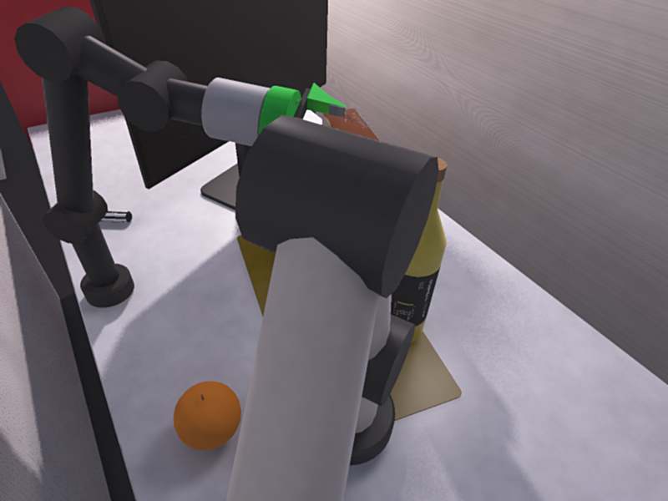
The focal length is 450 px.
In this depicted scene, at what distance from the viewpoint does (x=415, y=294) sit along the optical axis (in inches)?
24.41

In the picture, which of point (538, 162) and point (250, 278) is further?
point (538, 162)

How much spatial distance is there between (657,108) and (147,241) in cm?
91.3

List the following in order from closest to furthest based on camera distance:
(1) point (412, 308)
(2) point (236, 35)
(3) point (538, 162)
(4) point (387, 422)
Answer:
(4) point (387, 422) → (1) point (412, 308) → (2) point (236, 35) → (3) point (538, 162)

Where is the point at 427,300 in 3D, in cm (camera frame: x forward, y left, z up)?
(64.1, -13.4, -7.1)

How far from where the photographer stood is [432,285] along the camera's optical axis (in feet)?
2.050

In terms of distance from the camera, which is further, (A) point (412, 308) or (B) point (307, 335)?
(A) point (412, 308)

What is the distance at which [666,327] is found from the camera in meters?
0.824

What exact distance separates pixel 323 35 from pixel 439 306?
66.4cm

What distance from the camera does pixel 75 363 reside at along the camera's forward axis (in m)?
1.335

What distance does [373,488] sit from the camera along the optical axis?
21.32 inches

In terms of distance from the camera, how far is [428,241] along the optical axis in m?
0.566

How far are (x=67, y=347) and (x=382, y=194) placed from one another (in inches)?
54.04

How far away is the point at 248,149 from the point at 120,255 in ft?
1.090

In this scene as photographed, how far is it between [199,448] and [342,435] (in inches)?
13.75

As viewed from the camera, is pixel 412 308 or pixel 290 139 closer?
pixel 290 139

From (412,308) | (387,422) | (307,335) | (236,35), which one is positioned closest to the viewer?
(307,335)

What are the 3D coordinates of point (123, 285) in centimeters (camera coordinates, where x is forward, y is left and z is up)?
(72.8, 34.3, -5.7)

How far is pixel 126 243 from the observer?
85.0 centimetres

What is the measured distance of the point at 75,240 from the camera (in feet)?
2.092

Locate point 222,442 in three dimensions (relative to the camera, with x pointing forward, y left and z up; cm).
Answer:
(54.3, 13.6, -23.4)

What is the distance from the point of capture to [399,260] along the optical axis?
10.86 inches

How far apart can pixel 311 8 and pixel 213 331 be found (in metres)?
0.689
